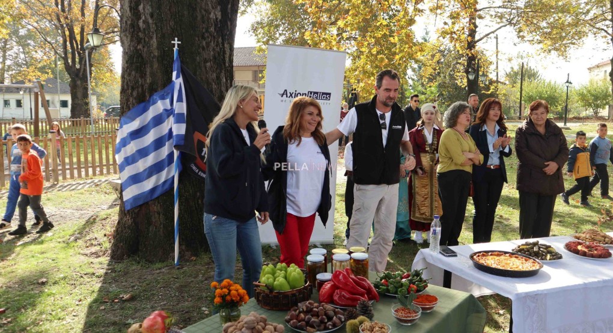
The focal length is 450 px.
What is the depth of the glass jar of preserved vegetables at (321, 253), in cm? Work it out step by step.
Edge pixels: (309, 250), (327, 268)
Real size ~ 16.9 cm
Size in the image = sqrt((327 - 309)**2 + (268 - 250)**2) = 25 px
Depth = focal length * real size / size in the image = 450 * 16.9 / 25 = 304.2 cm
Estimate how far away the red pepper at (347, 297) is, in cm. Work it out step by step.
Edge pixels: (335, 290), (367, 300)
Real size ~ 18.3 cm
Size in the image = sqrt((367 - 335)**2 + (300 - 290)**2) = 34 px
Depth = focal length * real size / size in the image = 450 * 18.3 / 34 = 242.2 cm
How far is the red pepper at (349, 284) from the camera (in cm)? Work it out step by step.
Edge pixels: (335, 271), (365, 299)
Real size ~ 23.3 cm
Size in the image = sqrt((365 - 335)**2 + (299 - 271)**2) = 41 px
Depth = focal length * real size / size in the image = 450 * 23.3 / 41 = 255.7 cm
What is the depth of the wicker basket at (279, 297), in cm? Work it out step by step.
Edge pixels: (254, 297), (311, 296)
Real size ~ 32.1 cm
Size in the image = sqrt((311 - 254)**2 + (297 - 296)**2) = 57 px
Depth = focal length * real size / size in the image = 450 * 32.1 / 57 = 253.4 cm
